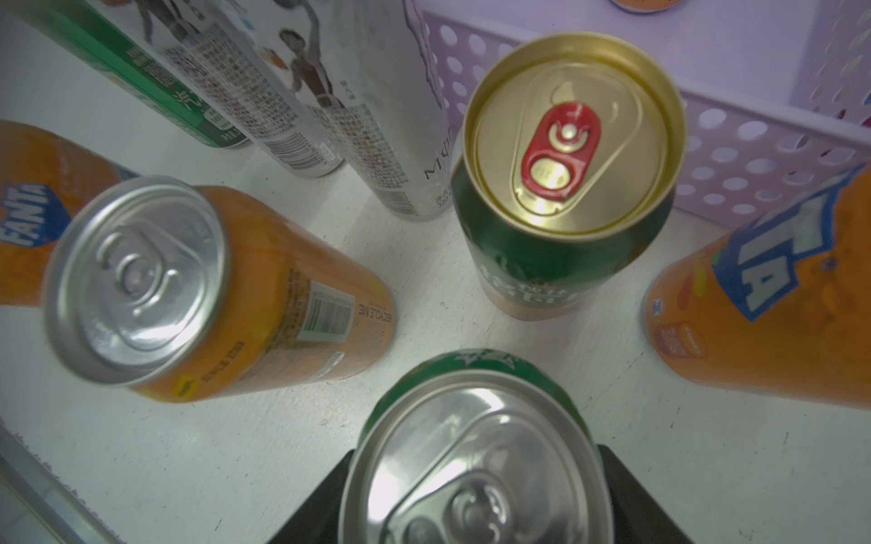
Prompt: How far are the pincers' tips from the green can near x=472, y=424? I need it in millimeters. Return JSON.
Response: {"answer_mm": 35}

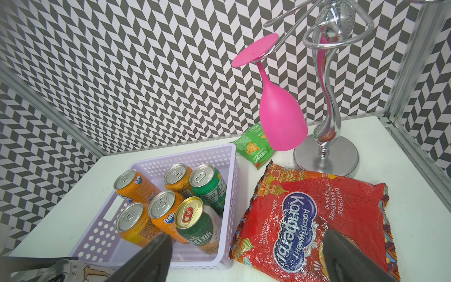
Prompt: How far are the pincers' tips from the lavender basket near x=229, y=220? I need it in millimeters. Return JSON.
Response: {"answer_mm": 217}

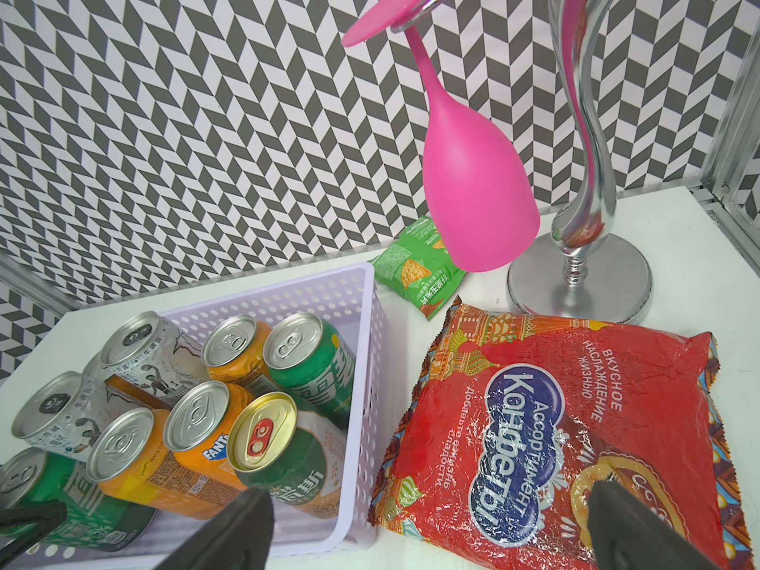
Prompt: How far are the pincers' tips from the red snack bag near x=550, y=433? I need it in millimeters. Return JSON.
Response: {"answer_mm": 186}

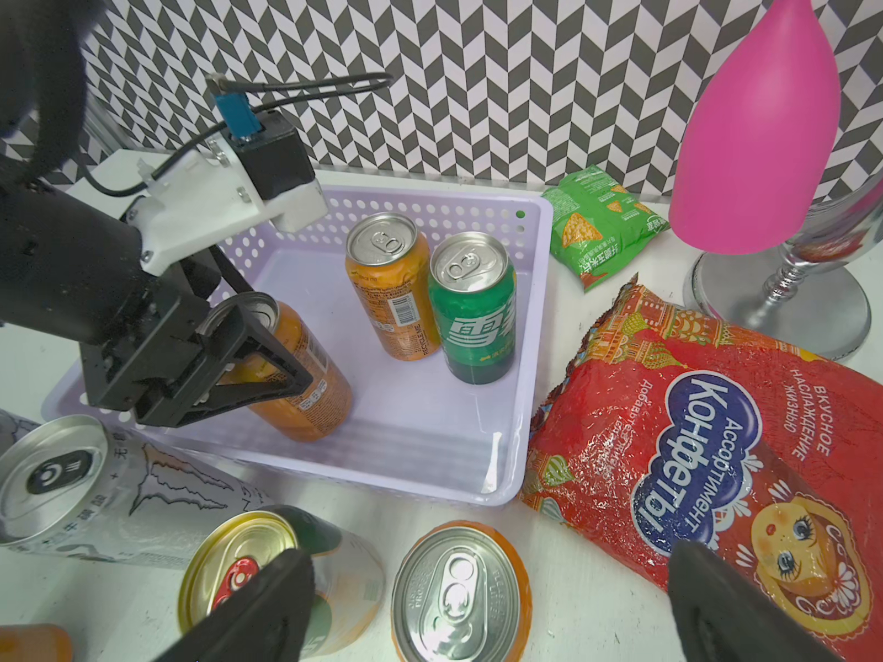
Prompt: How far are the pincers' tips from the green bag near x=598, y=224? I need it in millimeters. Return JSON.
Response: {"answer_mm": 369}

